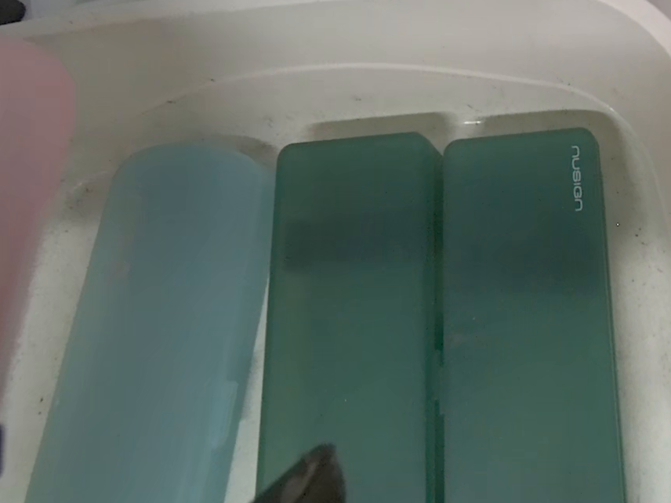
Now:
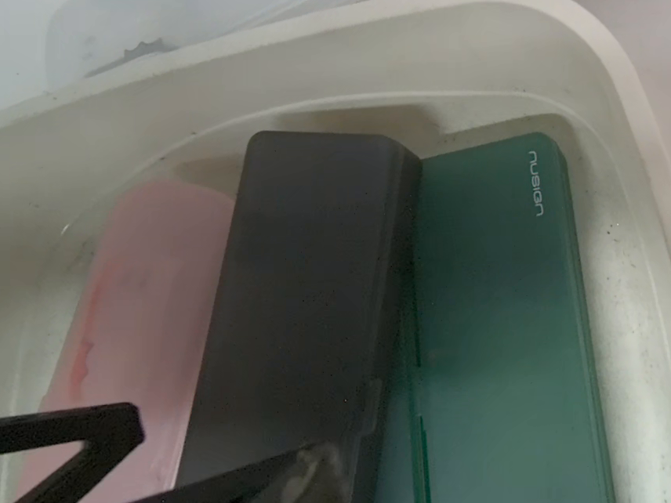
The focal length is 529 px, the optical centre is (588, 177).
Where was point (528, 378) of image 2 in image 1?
[553, 371]
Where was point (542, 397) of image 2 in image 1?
[565, 392]
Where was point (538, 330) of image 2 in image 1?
[567, 325]
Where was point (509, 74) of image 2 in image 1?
[558, 66]
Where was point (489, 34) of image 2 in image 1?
[553, 24]
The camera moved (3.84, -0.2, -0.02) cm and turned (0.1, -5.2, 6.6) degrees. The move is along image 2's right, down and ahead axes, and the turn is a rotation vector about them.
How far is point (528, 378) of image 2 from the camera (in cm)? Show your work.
Match in image 1: (553, 371)
Lens distortion: small, but non-square pixels can throw off triangulation
Estimated depth ≈ 21.5 cm
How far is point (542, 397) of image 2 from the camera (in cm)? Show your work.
Match in image 1: (565, 392)
Lens distortion: small, but non-square pixels can throw off triangulation
Estimated depth ≈ 21.2 cm
